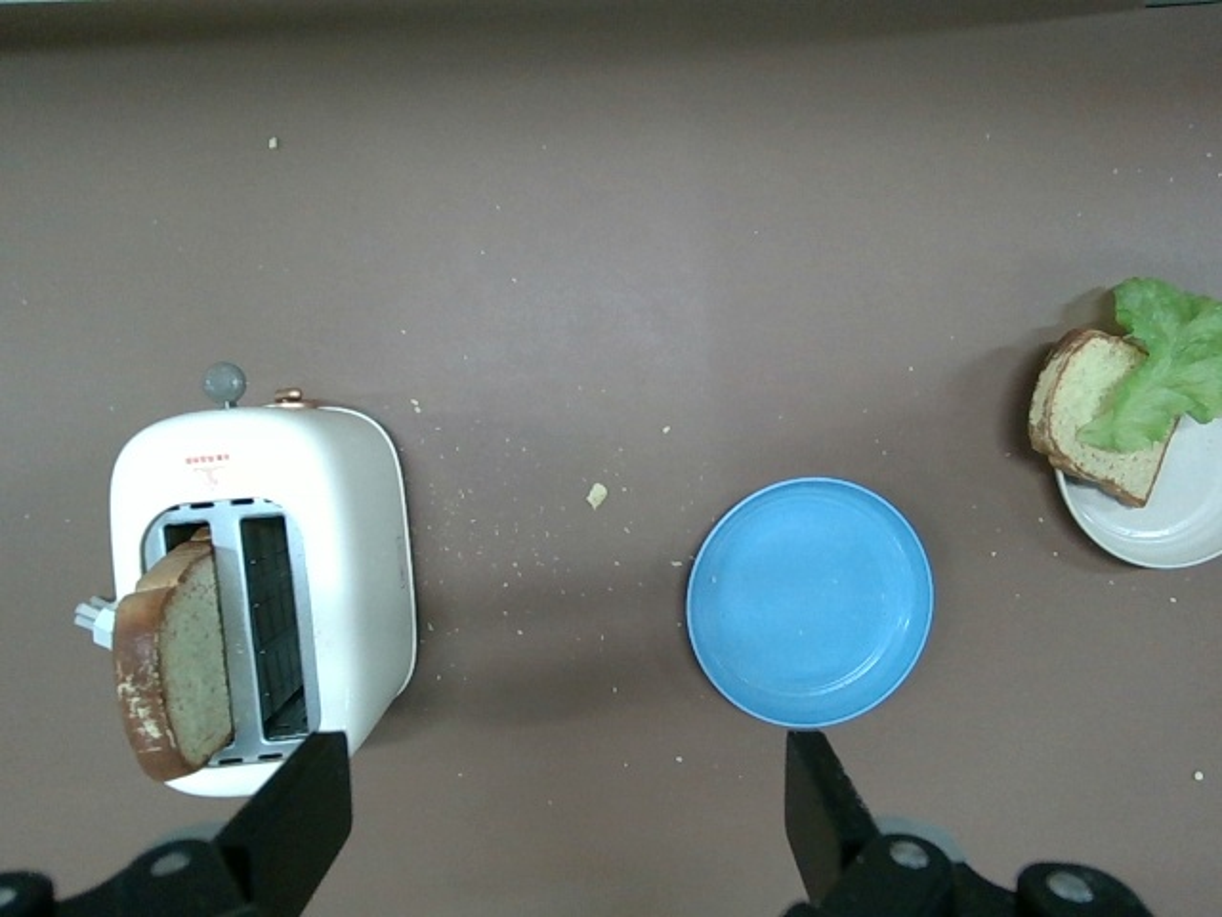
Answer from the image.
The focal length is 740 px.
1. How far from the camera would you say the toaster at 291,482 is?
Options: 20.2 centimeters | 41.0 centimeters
41.0 centimeters
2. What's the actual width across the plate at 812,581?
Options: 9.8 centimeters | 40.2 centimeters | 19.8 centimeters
19.8 centimeters
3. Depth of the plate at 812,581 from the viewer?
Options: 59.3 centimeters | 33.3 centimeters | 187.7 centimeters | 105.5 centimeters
59.3 centimeters
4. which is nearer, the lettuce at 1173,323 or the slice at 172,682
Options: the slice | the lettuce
the slice
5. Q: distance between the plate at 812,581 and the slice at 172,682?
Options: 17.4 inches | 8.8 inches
17.4 inches
